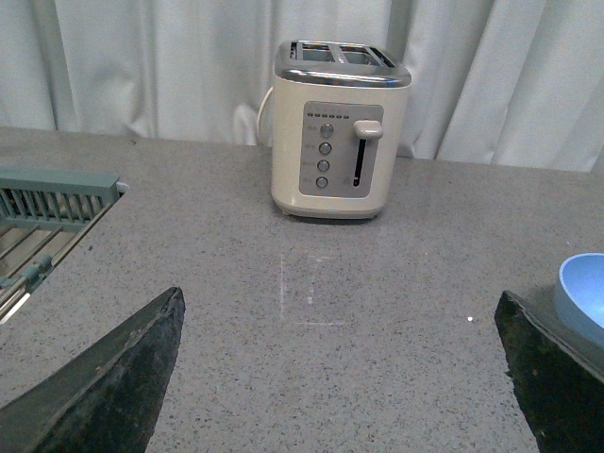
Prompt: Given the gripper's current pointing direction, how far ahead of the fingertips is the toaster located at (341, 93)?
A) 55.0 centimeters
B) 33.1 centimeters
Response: B

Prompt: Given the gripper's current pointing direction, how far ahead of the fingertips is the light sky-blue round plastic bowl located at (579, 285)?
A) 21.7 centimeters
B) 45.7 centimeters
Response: A

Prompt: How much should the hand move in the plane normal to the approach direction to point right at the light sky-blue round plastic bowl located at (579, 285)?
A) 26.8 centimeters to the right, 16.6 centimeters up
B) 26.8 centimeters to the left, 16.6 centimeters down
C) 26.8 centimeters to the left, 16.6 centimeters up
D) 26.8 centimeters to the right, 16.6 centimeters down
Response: D

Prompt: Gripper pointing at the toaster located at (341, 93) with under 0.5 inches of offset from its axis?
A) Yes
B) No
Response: B

